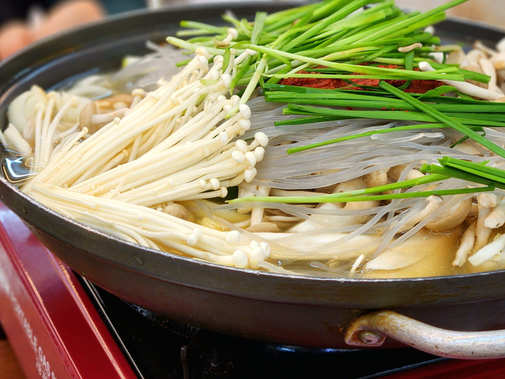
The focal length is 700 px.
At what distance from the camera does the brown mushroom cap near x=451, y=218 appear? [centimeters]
33.1

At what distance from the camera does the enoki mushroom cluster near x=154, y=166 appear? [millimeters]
335

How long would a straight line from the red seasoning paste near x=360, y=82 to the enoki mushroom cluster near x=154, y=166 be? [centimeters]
10.9

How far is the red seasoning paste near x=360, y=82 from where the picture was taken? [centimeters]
34.7

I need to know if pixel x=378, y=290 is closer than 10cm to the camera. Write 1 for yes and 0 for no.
0

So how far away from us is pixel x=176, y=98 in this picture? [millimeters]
348

